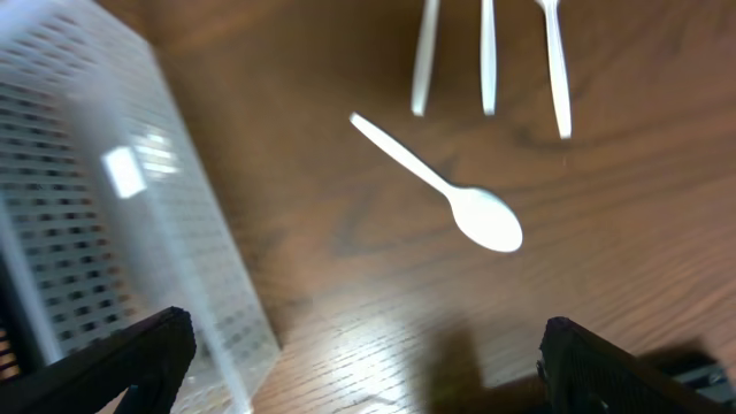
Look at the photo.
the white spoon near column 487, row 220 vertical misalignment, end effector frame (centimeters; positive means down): 6.1
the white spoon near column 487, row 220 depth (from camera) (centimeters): 29.2
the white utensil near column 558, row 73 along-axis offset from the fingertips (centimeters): 23.0
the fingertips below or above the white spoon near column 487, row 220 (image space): below
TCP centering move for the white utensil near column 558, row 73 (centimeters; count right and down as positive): [14.7, -4.6]
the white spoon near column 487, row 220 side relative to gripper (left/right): right
